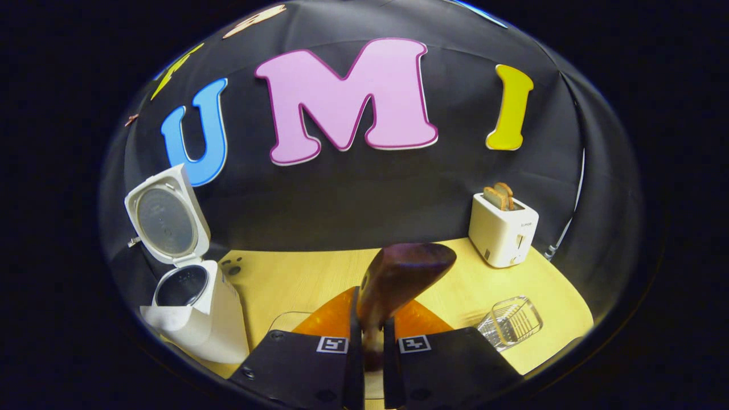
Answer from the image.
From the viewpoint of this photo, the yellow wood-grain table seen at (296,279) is 460 mm away.
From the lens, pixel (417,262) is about 62 mm away.
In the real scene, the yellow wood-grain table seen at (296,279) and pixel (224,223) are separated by 321 mm, point to point.
